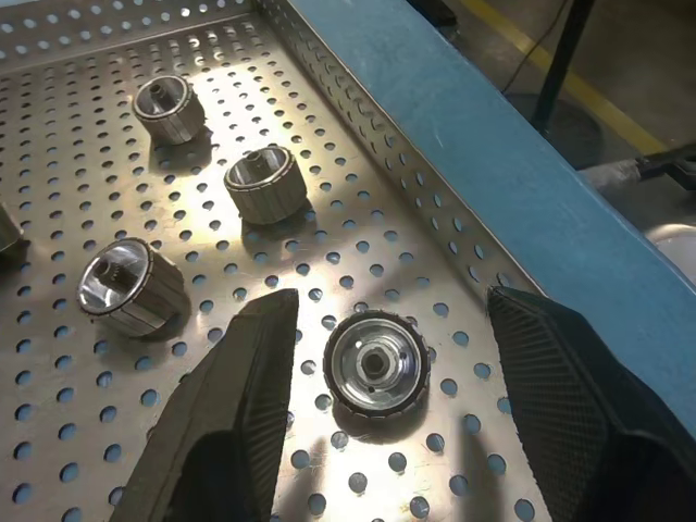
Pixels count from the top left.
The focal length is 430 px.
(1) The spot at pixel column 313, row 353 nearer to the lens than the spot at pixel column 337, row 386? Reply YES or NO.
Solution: NO
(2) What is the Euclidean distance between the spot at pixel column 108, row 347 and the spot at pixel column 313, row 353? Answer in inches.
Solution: 3.3
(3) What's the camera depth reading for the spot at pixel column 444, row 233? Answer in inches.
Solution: 7.0
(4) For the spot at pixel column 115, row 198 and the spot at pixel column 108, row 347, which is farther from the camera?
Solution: spot at pixel column 115, row 198
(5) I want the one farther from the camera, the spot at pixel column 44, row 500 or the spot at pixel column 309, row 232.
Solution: spot at pixel column 309, row 232
